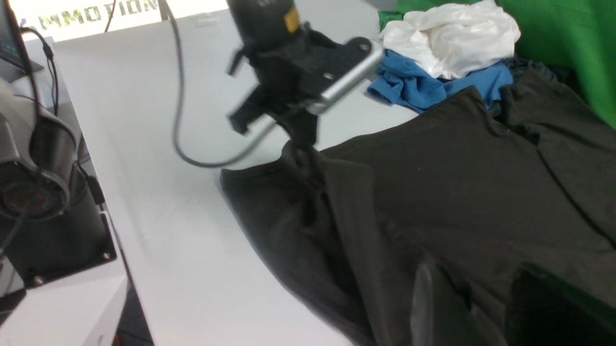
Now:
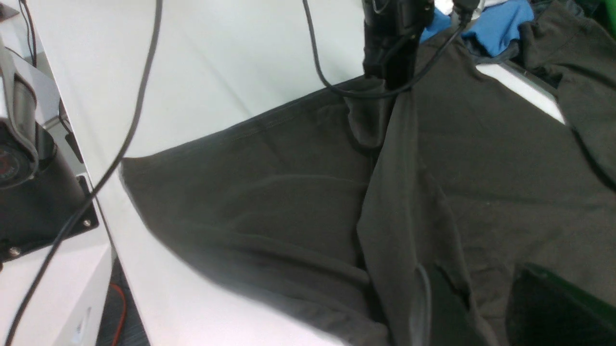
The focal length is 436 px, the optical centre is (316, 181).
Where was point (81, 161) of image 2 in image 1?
[102, 200]
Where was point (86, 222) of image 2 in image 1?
[106, 255]
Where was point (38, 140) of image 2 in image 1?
[72, 180]
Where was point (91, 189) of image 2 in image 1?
[111, 226]
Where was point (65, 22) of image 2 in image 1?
[90, 77]
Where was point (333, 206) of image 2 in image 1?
[332, 244]
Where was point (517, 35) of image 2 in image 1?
[498, 97]
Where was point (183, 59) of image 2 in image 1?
[198, 112]
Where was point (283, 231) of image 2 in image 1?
[287, 266]
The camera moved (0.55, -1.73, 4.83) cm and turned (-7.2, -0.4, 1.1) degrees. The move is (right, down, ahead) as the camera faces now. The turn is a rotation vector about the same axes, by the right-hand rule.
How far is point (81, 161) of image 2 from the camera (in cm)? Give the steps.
In image 1: (102, 200)
Lens distortion: small
With the camera's turn undone = (102, 200) rotated by (7.2, 0.4, -1.1) degrees = (105, 149)
Parallax in x = 105 − 81 = 24 px
Pixels from centre = 105 − 316 = -211 px
Depth = (focal length × move right − pixels from centre × move ahead) ÷ parallax = (436 × 0.55 − (-211) × 4.83) ÷ 24 = (239.8 − (-1019.13)) ÷ 24 = 1258.93 ÷ 24 = 52.5 cm
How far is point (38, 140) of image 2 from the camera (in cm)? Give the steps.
In image 1: (72, 180)
Lens distortion: small
With the camera's turn undone = (72, 180) rotated by (7.2, 0.4, -1.1) degrees = (74, 130)
Parallax in x = 74 − 38 = 36 px
Pixels from centre = 74 − 316 = -242 px
Depth = (focal length × move right − pixels from centre × move ahead) ÷ parallax = (436 × 0.55 − (-242) × 4.83) ÷ 36 = (239.8 − (-1168.86)) ÷ 36 = 1408.66 ÷ 36 = 39.1 cm
